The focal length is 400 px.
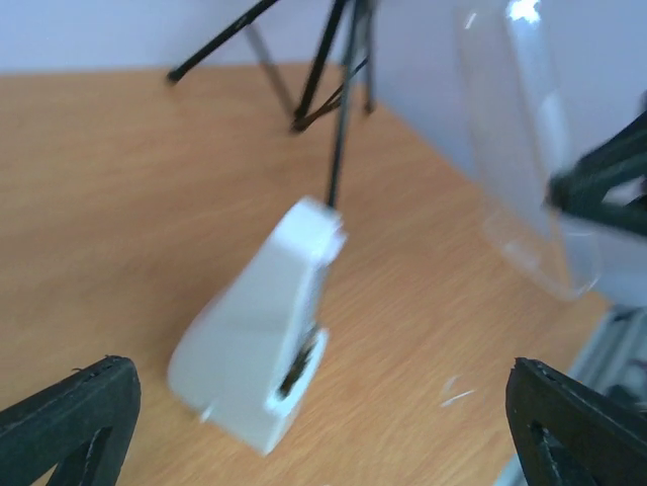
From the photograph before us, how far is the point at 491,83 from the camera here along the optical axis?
0.155 meters

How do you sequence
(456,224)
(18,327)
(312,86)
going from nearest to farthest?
(18,327) < (312,86) < (456,224)

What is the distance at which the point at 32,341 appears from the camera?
0.309m

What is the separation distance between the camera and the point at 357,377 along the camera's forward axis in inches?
15.07

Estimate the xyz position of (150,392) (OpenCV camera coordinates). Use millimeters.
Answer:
(-136, 121, 313)

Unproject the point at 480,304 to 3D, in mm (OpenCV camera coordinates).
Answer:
(207, 83, 508)

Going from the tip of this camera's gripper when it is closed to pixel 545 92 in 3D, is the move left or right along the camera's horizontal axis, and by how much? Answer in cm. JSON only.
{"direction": "right", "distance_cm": 8.2}

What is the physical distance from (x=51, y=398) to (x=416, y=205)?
0.573 metres

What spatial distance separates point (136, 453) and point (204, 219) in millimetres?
242

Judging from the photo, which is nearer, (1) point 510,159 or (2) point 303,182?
(1) point 510,159

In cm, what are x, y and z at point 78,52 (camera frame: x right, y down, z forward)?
(-33.0, -25.6, 53.5)

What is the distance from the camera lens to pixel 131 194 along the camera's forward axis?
437mm

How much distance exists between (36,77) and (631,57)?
797 millimetres

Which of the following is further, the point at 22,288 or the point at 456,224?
the point at 456,224

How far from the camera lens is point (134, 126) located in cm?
51.2

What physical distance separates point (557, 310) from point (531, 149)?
0.487 meters

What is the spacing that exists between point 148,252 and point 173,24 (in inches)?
15.36

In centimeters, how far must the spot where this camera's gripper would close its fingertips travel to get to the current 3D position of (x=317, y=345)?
22.7

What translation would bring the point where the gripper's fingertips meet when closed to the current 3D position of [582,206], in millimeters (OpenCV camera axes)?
(104, -47, 61)

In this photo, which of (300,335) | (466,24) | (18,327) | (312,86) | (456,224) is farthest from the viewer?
(456,224)

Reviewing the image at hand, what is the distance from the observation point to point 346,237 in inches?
19.92

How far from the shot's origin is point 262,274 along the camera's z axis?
0.698 feet

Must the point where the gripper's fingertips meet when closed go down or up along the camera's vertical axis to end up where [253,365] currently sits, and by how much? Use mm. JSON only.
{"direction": "down", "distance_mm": 46}

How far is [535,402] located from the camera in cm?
8.2

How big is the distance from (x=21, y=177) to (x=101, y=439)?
42.7 cm

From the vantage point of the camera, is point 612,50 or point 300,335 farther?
point 612,50

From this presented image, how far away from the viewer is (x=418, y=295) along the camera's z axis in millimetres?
482
